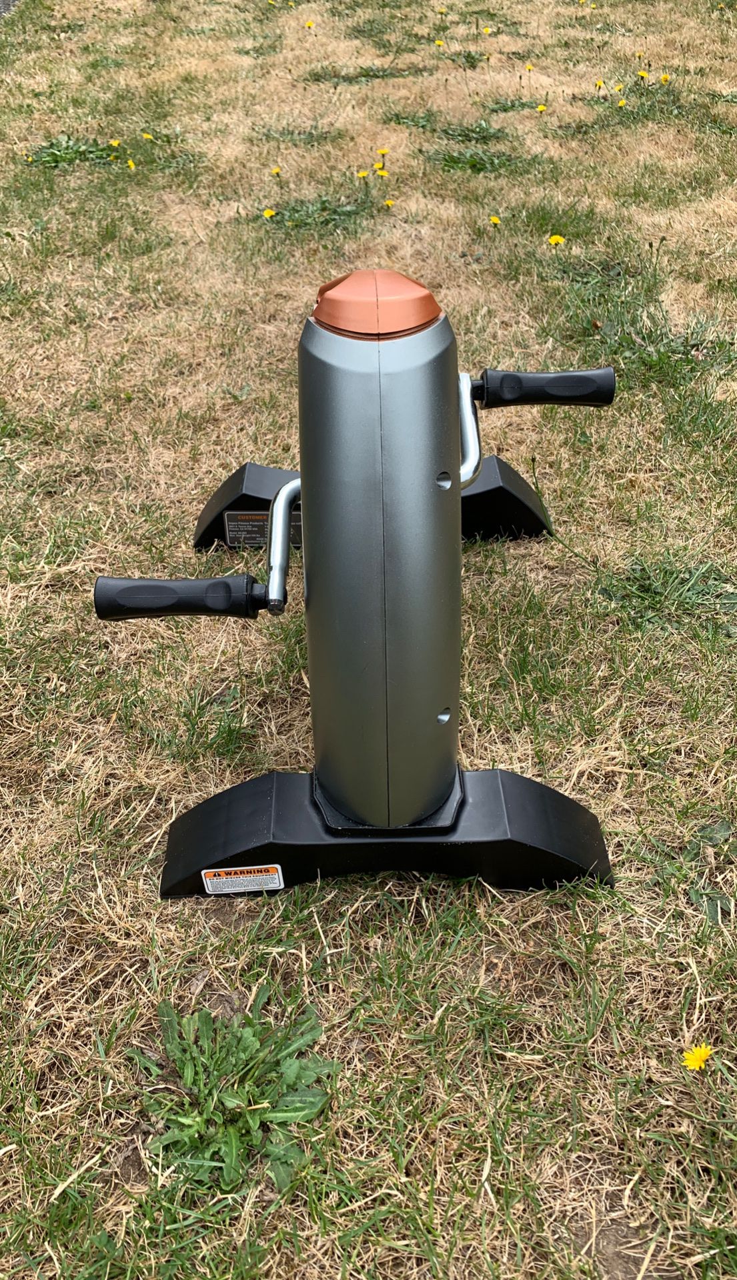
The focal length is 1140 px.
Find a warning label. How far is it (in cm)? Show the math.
Pixel: (242, 880)
Endpoints: (203, 881), (283, 877)
Apparent size = sqrt((283 - 203)^2 + (881 - 877)^2) = 80 px
True size: about 7.5 cm
Depth = focal length * true size / apparent size = 1140 * 7.5 / 80 = 106.9 cm
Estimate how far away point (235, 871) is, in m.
1.058
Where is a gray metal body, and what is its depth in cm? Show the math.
Pixel: (380, 566)
Endpoints: (376, 343), (388, 823)
Apparent size = sqrt((388 - 376)^2 + (823 - 343)^2) = 480 px
True size: about 38.3 cm
Depth = focal length * true size / apparent size = 1140 * 38.3 / 480 = 91.0 cm
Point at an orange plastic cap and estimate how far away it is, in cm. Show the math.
Pixel: (375, 305)
Endpoints: (315, 305), (439, 307)
Apparent size = sqrt((439 - 315)^2 + (307 - 305)^2) = 124 px
True size: about 9.6 cm
Depth = focal length * true size / apparent size = 1140 * 9.6 / 124 = 88.3 cm
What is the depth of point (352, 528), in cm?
89.5
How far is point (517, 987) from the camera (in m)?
1.020
